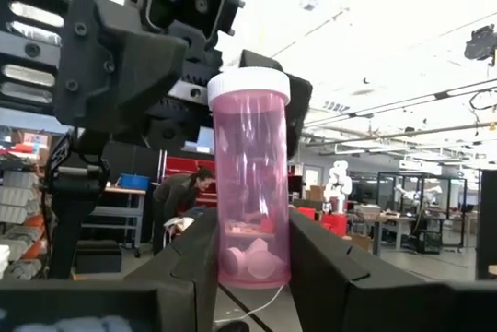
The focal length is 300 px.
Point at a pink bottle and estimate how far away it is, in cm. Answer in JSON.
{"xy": [248, 90], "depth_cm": 9.1}
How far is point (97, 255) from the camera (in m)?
3.47
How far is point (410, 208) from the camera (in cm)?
523.4
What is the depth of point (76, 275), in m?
3.31
